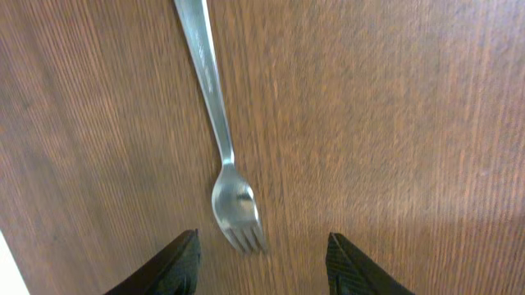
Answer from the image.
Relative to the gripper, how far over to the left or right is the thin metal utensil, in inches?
0.6 inches left
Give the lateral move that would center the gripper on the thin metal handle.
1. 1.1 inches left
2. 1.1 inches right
1. 1.1 inches left
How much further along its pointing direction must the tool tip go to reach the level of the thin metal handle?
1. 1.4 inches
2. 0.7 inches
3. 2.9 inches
3. 2.9 inches
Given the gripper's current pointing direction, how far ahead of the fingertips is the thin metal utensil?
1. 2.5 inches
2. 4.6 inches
1. 2.5 inches
